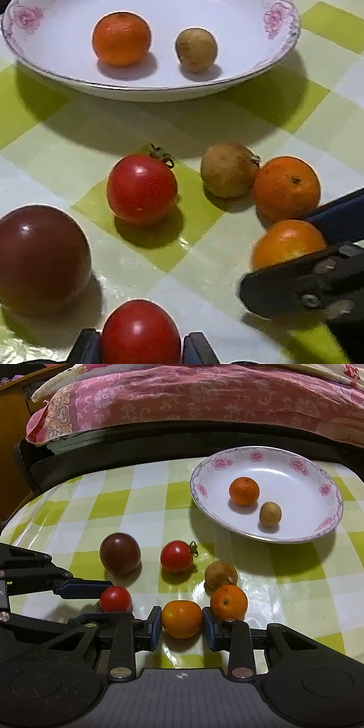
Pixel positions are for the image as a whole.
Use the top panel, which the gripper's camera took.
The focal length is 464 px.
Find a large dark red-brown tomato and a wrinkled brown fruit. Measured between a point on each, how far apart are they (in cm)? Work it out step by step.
Large dark red-brown tomato: pixel (36, 260), depth ≈ 16.0 cm
Wrinkled brown fruit: pixel (227, 170), depth ≈ 20.4 cm
Offset across the image ≈ 8.5 cm
Depth offset = 20.4 − 16.0 = 4.4 cm
Total distance = √(offset across the image² + depth offset²) = √(8.5² + 4.4²) = 9.6 cm
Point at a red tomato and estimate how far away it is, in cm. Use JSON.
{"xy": [140, 341], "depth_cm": 14.4}
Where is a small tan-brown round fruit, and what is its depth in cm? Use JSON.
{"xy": [197, 49], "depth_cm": 24.7}
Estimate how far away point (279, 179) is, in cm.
19.4
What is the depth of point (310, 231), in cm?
16.8
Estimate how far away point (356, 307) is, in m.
0.10
